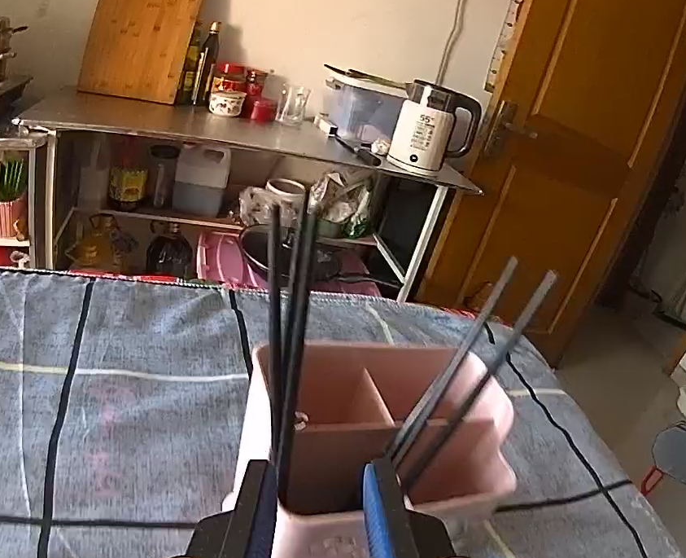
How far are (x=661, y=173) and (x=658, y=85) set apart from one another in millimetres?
1594

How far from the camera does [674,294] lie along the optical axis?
3383 millimetres

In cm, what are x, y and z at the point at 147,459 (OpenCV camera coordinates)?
(-14.1, 12.8, 32.5)

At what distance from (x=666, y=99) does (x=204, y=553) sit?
1973 millimetres

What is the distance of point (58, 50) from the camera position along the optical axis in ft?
4.056

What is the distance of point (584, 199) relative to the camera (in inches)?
63.24

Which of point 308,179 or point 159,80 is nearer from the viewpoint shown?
point 159,80

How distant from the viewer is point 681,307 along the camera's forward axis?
11.292 feet

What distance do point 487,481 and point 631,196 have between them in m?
1.761

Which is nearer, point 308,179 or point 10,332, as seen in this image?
point 10,332

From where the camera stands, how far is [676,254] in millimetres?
3179

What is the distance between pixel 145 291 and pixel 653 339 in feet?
11.101

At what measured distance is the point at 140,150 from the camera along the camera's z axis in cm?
137.0

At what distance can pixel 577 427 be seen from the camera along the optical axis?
51.4 cm

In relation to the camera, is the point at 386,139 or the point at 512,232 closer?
the point at 386,139

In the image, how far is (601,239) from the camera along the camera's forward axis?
5.661ft

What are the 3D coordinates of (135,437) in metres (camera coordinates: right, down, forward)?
(-0.156, 0.116, 0.338)

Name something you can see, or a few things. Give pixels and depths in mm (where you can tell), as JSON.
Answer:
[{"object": "pink utensil holder", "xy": [391, 421]}, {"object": "kettle", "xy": [431, 125], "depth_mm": 1229}, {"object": "cloth", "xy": [4, 424], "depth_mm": 305}, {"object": "wooden door", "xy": [600, 101], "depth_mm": 1413}]
